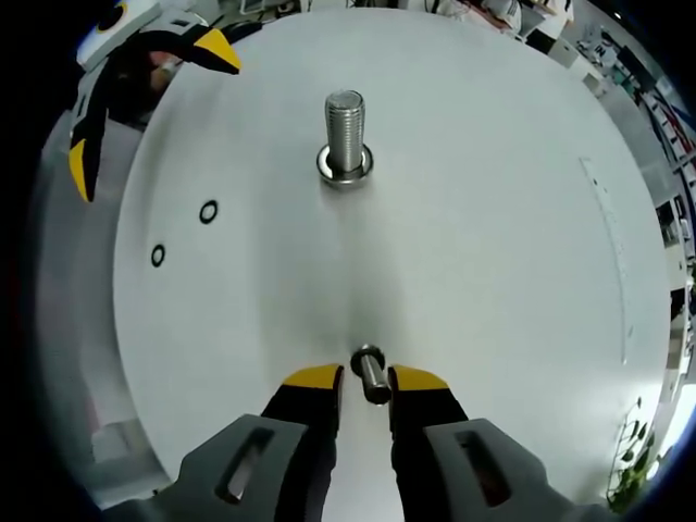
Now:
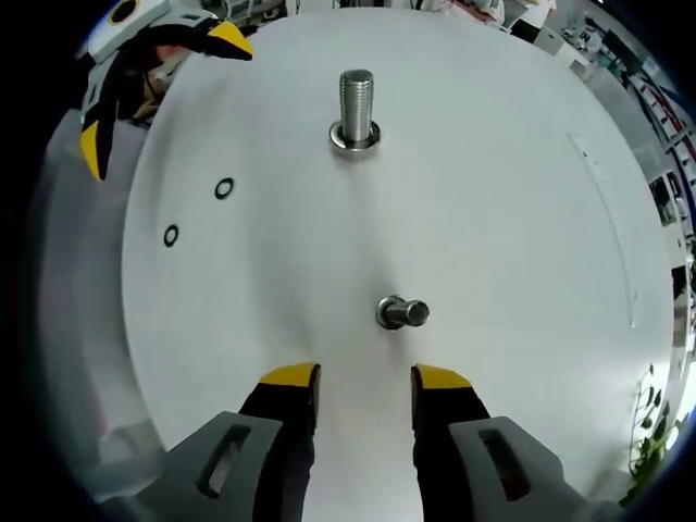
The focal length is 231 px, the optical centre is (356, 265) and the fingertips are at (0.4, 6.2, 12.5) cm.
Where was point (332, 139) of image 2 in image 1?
[319, 167]
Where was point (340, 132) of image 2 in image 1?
[329, 160]
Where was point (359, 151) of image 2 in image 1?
[348, 183]
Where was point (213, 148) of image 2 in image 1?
[202, 164]
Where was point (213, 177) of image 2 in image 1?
[199, 198]
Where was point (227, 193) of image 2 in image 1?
[212, 218]
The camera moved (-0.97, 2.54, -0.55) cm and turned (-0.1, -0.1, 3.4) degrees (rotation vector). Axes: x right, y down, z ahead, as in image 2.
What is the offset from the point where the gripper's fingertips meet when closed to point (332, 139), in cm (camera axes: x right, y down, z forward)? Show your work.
Same point in image 1: (319, 167)
Lens distortion: too large to triangulate
Depth ≈ 14.2 cm
Right of the camera ≈ -1.6 cm
Down from the camera ≈ -8.7 cm
From the fingertips = (right, down, depth) - fingertips = (-1.6, -8.7, 14.2) - (0.4, 6.2, 12.5) = (-2.0, -14.9, 1.7) cm
Would the fingertips close on that exact spot? no
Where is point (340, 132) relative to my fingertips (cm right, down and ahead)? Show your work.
Same point in image 1: (329, 160)
Lens distortion: too large to triangulate
Depth ≈ 14.1 cm
Right of the camera ≈ -1.0 cm
Down from the camera ≈ -9.3 cm
From the fingertips = (right, down, depth) - fingertips = (-1.0, -9.3, 14.1) - (0.4, 6.2, 12.5) = (-1.4, -15.5, 1.6) cm
Would the fingertips close on that exact spot? no
